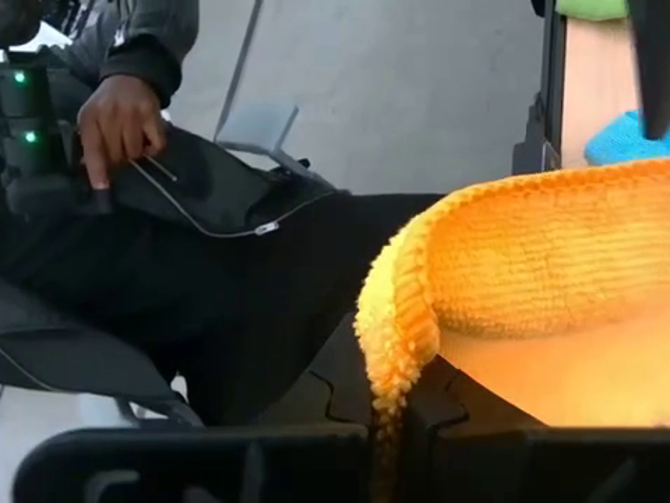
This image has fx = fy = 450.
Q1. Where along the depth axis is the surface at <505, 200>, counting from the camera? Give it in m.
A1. 0.109

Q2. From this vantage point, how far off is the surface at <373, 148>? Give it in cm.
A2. 174.4

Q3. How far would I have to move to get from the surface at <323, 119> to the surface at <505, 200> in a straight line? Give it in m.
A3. 1.958

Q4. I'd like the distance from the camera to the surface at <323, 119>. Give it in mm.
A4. 1981

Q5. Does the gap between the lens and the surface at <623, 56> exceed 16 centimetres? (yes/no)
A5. Yes.

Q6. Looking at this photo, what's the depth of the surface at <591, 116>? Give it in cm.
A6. 39.0

